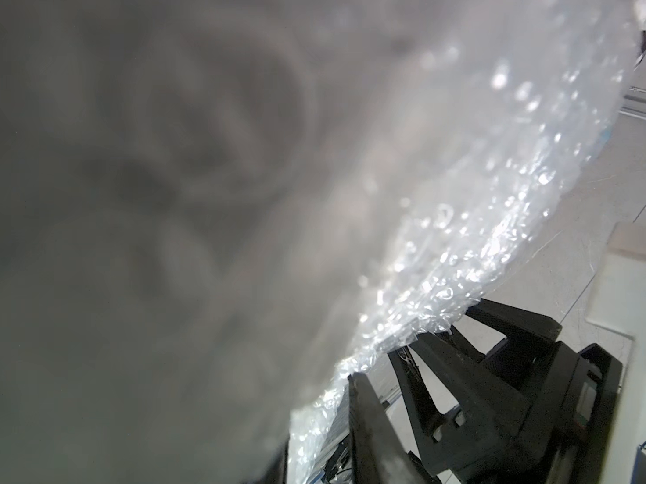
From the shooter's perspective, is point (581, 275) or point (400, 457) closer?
point (400, 457)

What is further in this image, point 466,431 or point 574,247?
point 574,247

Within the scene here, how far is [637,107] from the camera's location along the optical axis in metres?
0.610

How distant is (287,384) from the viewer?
80 mm

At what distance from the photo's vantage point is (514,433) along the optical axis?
12.0cm

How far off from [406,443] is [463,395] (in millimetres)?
767

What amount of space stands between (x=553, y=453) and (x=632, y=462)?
24 millimetres

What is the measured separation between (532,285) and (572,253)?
0.332 ft

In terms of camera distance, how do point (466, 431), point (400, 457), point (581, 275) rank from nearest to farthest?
point (400, 457), point (466, 431), point (581, 275)

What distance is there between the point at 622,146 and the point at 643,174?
0.066 meters

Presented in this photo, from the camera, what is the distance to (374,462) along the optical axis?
0.223ft

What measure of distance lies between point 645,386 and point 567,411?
42 mm

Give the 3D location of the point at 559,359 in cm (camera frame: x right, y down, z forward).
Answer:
(11.4, 5.3, 14.6)

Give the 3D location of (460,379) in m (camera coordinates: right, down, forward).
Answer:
(0.061, 0.058, 0.135)

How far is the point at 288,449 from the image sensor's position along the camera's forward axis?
0.083 meters

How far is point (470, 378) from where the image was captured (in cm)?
13.5

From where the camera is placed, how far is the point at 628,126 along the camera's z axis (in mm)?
622

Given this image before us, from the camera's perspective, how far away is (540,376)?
144 millimetres

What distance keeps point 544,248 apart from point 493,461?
707 mm

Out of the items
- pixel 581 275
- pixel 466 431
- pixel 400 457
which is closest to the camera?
pixel 400 457

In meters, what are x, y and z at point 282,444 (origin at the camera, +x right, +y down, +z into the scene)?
(-0.010, 0.048, 0.077)

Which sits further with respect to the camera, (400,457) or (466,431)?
(466,431)

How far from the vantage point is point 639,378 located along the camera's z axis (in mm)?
97
